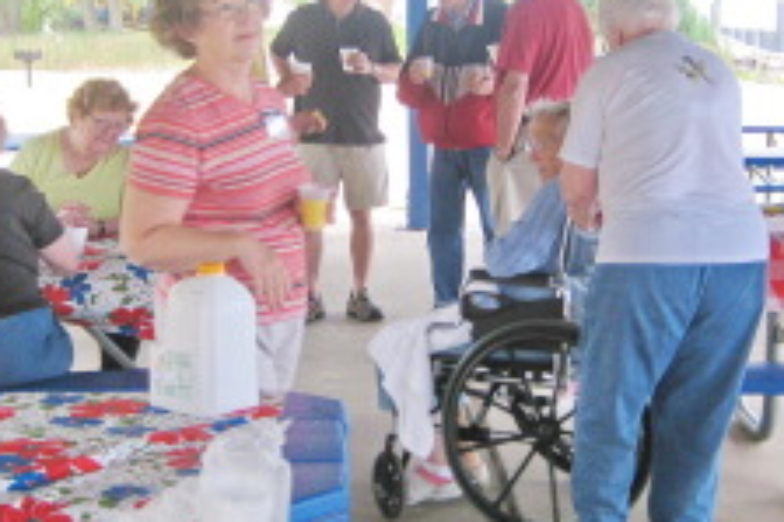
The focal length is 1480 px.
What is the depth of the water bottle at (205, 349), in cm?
213.5
